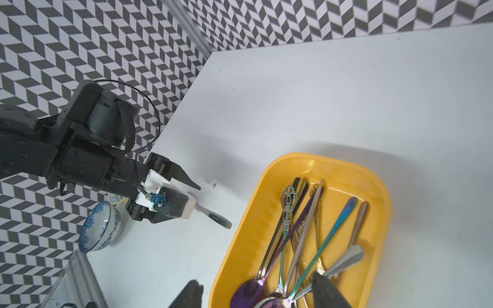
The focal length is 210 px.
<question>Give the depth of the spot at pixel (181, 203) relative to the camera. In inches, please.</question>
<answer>11.0in</answer>
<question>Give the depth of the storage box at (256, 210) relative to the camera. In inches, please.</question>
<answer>11.8in</answer>
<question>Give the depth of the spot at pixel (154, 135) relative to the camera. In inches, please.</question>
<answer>27.5in</answer>
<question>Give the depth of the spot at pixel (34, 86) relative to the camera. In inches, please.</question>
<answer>18.9in</answer>
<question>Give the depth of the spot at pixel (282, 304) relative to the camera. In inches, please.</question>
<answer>10.1in</answer>
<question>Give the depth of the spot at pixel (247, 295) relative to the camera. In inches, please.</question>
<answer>10.6in</answer>
